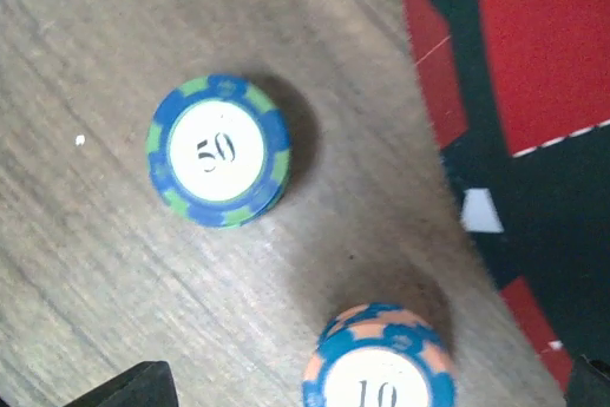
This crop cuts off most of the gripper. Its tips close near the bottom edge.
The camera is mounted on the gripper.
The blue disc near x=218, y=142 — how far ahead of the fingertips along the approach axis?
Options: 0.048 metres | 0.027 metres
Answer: 0.048 metres
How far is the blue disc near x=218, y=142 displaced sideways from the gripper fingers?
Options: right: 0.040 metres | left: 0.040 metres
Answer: left: 0.040 metres
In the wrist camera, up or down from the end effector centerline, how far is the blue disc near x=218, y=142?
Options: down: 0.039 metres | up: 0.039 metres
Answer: up: 0.039 metres
